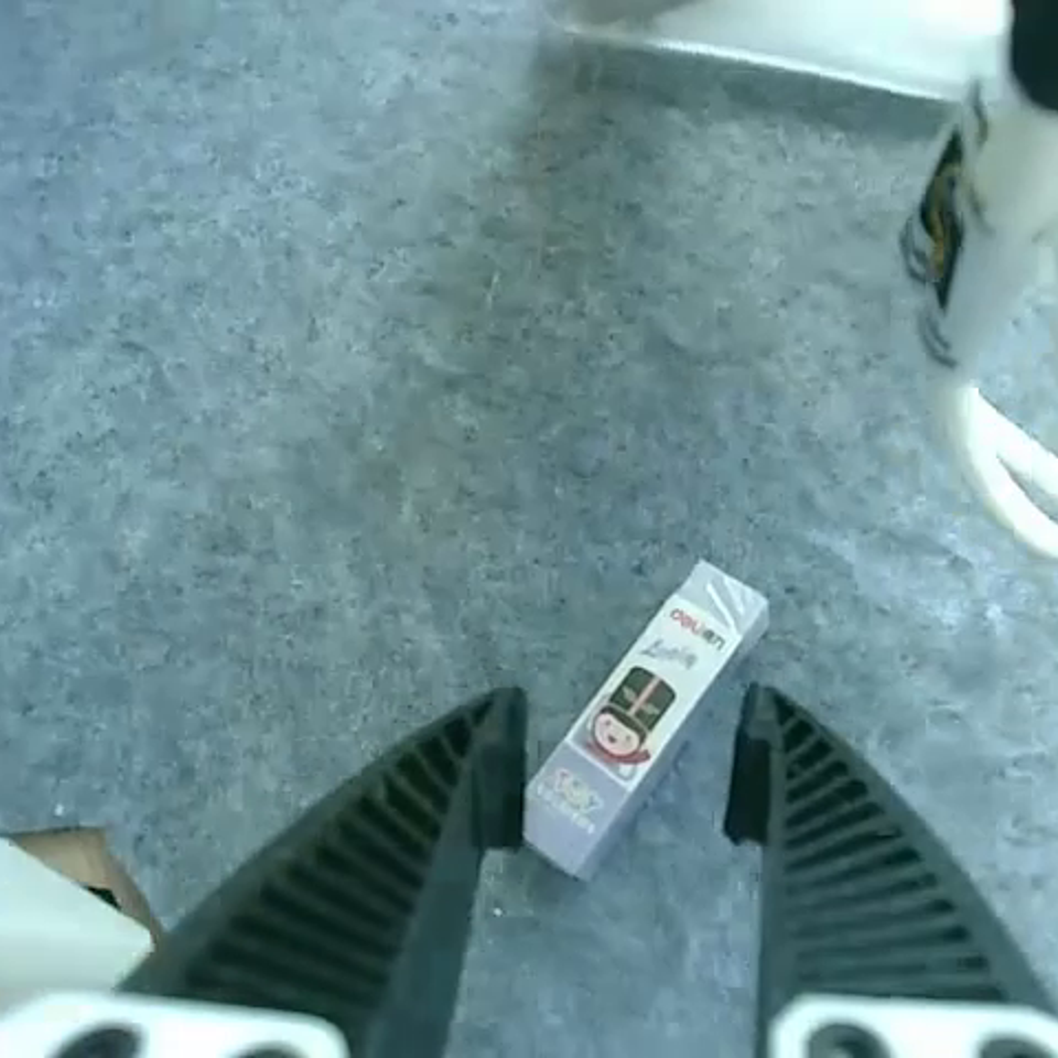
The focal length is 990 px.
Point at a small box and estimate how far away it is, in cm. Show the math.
Pixel: (662, 673)
Edges: (540, 854), (740, 582)
Size in pixels = sqrt((740 - 540)^2 + (854 - 582)^2) = 338 px
Real size: about 6.0 cm
Distance from the camera = focal length * real size / size in pixels = 990 * 6.0 / 338 = 17.6 cm
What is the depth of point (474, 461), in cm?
22.0
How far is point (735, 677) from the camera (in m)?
0.190
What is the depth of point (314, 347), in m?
0.242
